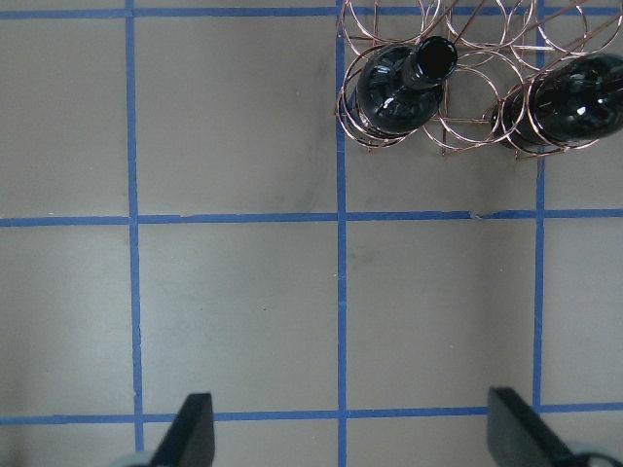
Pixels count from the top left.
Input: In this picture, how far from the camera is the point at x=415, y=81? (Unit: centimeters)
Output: about 29.4 cm
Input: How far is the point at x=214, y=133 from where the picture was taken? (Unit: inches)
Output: about 20.6 in
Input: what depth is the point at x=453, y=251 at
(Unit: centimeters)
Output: about 53.7 cm
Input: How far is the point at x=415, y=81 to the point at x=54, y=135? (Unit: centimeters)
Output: about 43.3 cm
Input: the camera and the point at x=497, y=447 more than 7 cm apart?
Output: yep
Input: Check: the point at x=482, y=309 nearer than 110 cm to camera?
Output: yep
